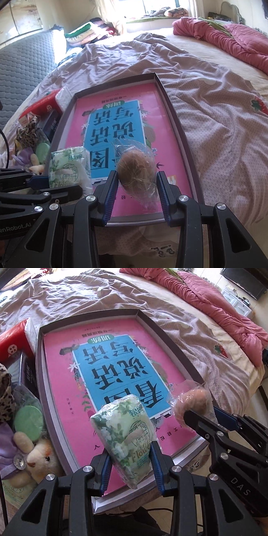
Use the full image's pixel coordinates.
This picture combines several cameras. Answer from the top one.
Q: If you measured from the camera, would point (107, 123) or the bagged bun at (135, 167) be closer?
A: the bagged bun at (135, 167)
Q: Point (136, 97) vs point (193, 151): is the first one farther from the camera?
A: yep
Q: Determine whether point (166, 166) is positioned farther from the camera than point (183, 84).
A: nope
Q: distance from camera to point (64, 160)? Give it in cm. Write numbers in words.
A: fourteen centimetres
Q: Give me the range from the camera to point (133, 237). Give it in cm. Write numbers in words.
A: thirteen centimetres
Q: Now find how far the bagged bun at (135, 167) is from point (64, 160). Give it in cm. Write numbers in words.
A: ten centimetres
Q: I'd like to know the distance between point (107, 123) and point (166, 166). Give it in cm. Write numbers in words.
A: fourteen centimetres
